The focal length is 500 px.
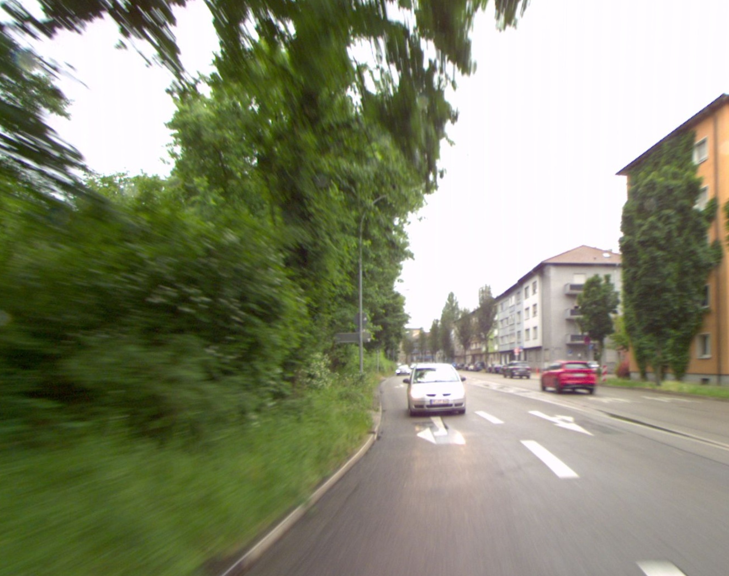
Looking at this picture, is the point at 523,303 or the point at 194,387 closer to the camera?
the point at 194,387

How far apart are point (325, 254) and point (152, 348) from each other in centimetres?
421

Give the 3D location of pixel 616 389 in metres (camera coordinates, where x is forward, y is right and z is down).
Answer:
(25.66, 14.24, 5.56)

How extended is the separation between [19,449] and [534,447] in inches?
289

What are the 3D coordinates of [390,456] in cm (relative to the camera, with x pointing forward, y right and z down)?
(878, 51, 301)

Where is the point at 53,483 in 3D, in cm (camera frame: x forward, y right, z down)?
(488, -261, 174)

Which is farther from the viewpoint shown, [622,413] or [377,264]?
[377,264]

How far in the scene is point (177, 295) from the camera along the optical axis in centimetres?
776

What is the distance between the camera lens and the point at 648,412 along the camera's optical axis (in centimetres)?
1322

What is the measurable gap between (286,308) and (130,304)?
2024 millimetres

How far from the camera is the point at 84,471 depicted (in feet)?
16.1

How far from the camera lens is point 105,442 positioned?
6.15 meters

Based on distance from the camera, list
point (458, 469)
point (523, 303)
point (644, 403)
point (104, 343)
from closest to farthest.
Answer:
point (458, 469) < point (104, 343) < point (644, 403) < point (523, 303)

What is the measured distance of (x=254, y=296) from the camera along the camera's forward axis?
7.79 metres

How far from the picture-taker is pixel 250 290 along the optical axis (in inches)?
327

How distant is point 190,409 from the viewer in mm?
6303

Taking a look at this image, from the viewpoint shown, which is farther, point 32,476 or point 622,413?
point 622,413

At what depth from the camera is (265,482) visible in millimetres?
5673

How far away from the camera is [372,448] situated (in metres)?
9.76

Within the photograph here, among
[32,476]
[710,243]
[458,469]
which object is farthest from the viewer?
[710,243]

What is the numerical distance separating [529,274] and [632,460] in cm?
6007

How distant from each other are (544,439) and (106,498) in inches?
307

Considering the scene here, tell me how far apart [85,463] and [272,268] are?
4485 millimetres
